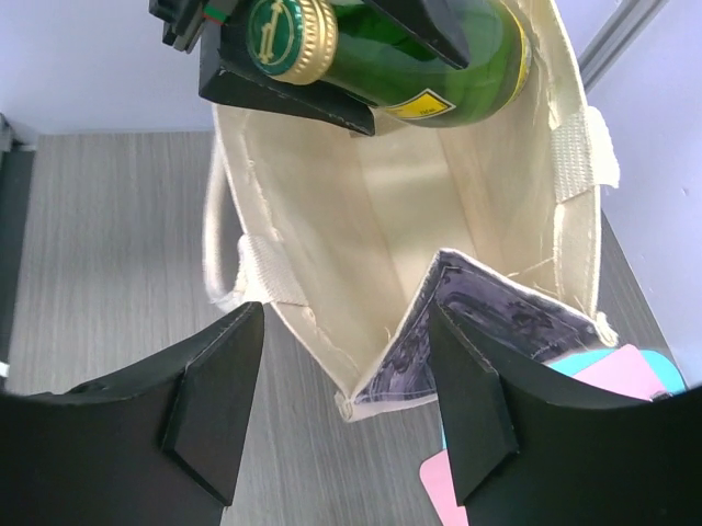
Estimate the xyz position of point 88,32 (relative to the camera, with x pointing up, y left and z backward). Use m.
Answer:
(0.226, 0.259, -0.416)

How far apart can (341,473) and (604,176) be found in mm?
329

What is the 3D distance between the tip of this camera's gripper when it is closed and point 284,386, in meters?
0.291

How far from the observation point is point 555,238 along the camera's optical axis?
8.47 inches

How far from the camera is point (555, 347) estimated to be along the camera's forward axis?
0.176 meters

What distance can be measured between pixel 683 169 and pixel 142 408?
58.6cm

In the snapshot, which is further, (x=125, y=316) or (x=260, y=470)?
(x=125, y=316)

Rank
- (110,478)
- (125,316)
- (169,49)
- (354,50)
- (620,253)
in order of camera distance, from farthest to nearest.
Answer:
1. (620,253)
2. (169,49)
3. (125,316)
4. (354,50)
5. (110,478)

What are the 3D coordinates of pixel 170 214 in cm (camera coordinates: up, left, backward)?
(5.3, 20.0, -47.0)

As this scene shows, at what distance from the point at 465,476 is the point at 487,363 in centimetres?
3.2

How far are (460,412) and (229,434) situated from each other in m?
0.059

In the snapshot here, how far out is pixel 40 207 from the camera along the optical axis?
44.7cm

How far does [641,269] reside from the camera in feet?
1.760

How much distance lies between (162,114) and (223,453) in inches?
20.15

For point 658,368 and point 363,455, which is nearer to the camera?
point 363,455

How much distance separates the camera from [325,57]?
13.5 centimetres

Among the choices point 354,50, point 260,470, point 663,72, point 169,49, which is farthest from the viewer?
point 663,72

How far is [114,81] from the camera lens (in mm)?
471

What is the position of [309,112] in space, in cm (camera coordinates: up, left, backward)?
(6.6, 1.9, -18.8)

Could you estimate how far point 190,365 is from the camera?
8.7cm

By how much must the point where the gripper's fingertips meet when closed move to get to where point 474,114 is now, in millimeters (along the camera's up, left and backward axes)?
(90, -62, -59)

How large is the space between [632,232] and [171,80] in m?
0.589

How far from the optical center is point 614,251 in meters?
0.555

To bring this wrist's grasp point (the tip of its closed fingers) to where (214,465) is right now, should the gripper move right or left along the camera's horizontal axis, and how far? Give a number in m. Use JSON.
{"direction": "left", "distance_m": 0.029}

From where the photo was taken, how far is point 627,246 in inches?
21.75

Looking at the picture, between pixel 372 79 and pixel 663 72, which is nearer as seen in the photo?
pixel 372 79

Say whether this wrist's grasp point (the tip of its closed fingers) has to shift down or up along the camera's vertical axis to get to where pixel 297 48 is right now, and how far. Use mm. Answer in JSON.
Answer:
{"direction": "up", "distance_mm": 83}
